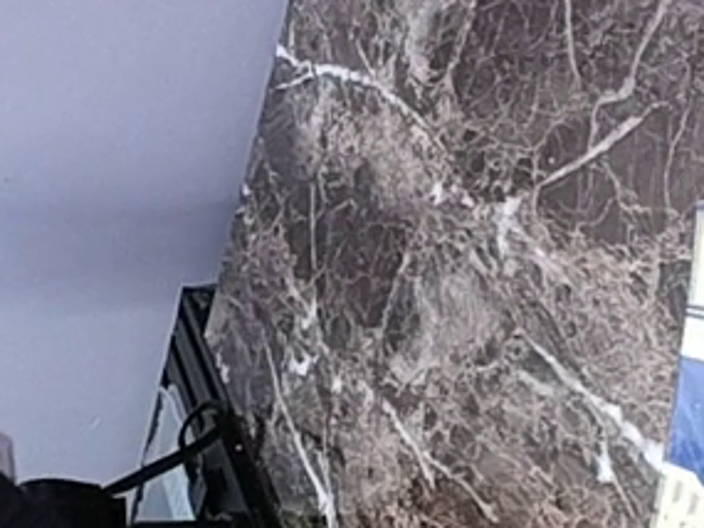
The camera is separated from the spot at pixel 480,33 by 29.2cm.
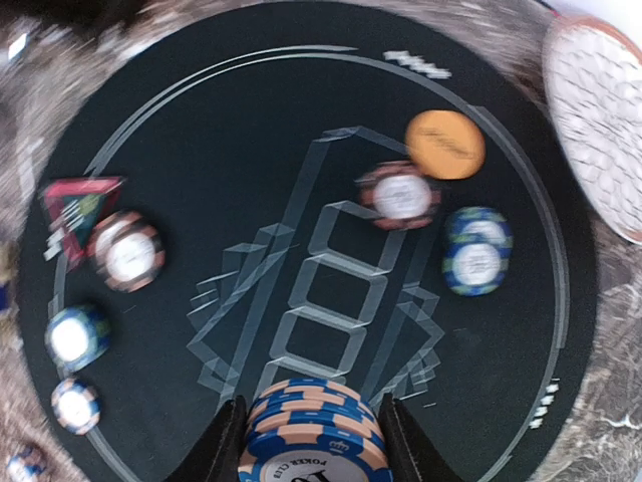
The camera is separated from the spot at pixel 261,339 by 21.0cm.
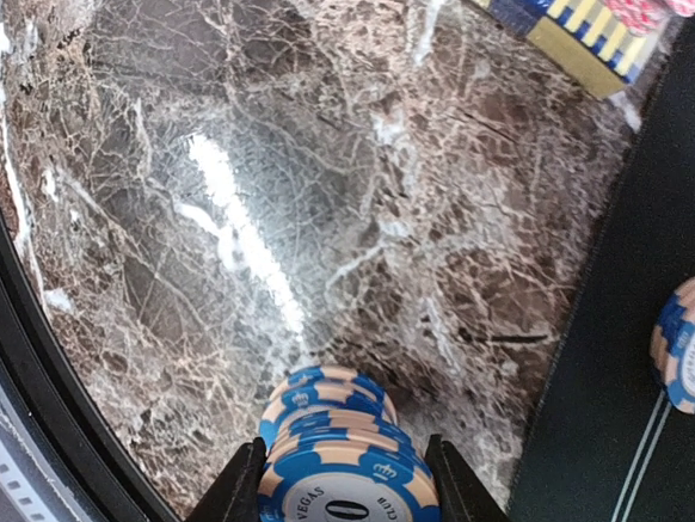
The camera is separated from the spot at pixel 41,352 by 12.8cm.
